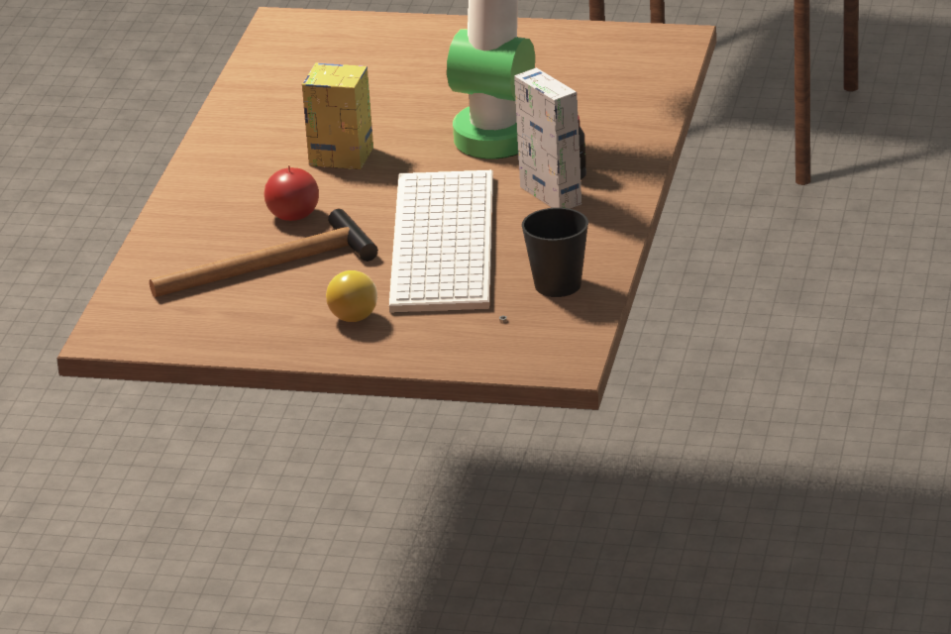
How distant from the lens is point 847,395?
5771 mm

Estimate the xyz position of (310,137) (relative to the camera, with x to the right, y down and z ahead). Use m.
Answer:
(-0.230, -0.251, 4.907)

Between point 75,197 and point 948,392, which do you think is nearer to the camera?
point 948,392

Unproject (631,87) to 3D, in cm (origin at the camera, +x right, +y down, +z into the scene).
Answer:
(22.5, -33.1, 508.6)

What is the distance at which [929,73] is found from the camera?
22.131ft

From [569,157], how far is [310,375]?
1.735 ft

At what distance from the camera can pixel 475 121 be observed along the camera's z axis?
4.927 metres

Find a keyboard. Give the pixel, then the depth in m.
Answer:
(442, 242), 4.696 m

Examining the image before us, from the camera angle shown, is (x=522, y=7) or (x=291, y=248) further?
(x=522, y=7)

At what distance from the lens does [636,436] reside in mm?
5699

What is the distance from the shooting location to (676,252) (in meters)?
6.207

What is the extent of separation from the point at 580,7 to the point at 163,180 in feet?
7.533

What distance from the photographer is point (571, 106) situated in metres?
4.710

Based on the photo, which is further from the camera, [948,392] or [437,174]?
[948,392]

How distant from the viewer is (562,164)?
4.744 metres

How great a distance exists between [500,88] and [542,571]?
0.878m

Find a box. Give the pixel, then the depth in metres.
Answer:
[548, 139], 4.736 metres

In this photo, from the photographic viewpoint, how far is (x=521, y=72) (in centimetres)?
488.5

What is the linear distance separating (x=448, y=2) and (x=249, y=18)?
0.404m
